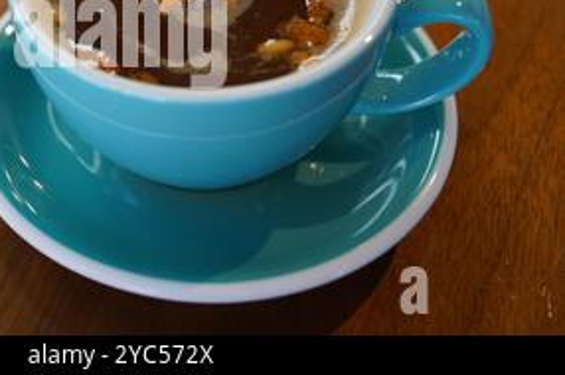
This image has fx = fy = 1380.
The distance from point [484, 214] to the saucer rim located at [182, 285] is 0.103 m.
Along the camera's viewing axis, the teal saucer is 0.410 m out.
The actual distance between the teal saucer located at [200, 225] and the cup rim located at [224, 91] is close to 0.054 m.
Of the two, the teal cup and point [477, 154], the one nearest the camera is the teal cup.
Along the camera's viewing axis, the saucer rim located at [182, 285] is 0.383 m out.
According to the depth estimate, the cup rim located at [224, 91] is 0.374 m from the camera.
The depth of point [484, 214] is 0.421 m.
